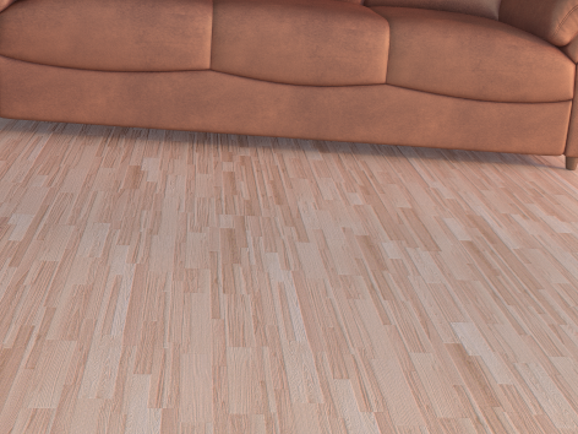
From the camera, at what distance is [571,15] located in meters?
3.51

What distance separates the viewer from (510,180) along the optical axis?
3447 mm

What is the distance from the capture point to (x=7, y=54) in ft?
11.2

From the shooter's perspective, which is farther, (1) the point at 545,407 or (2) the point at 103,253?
(2) the point at 103,253

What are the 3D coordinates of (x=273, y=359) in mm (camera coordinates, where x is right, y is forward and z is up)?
(-26, 1901, -249)

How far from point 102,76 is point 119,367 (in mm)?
1801

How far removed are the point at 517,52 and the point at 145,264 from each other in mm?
1691

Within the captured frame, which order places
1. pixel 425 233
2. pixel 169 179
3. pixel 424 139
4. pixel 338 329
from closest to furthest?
pixel 338 329, pixel 425 233, pixel 169 179, pixel 424 139

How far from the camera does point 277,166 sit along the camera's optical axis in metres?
3.38

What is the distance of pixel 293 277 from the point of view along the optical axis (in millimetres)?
2346

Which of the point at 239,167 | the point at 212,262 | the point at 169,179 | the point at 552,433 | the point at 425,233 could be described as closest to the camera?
the point at 552,433

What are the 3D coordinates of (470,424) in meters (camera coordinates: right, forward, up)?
(0.29, 1.69, -0.33)

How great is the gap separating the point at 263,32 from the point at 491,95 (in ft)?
2.52

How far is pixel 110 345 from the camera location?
6.30 ft

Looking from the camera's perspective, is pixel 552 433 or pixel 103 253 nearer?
pixel 552 433

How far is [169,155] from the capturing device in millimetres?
3408

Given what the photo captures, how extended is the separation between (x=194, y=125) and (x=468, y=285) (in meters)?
1.41

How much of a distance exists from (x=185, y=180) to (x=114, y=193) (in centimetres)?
25

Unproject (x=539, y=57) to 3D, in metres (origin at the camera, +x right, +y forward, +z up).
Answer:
(0.82, 3.53, 0.52)

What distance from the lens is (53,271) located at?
228 centimetres

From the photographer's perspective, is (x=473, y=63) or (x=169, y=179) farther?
(x=473, y=63)

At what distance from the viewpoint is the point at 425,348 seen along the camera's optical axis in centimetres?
200

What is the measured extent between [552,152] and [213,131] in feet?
3.73
